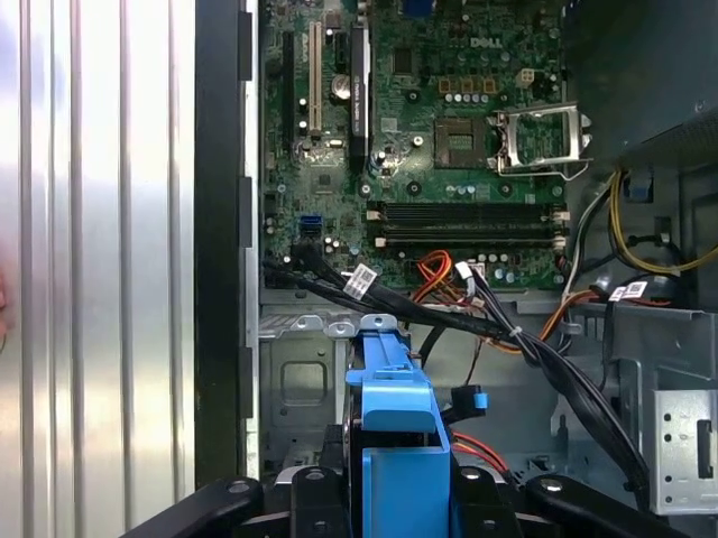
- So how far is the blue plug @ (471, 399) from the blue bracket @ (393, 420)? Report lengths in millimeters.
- about 99 mm
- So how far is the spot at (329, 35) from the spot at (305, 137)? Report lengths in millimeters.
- about 83 mm
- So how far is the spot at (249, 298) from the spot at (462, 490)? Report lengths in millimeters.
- about 127 mm
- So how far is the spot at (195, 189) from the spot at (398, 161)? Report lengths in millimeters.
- about 201 mm
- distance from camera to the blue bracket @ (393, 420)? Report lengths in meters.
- about 0.112 m
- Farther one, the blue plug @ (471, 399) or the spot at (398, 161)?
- the spot at (398, 161)
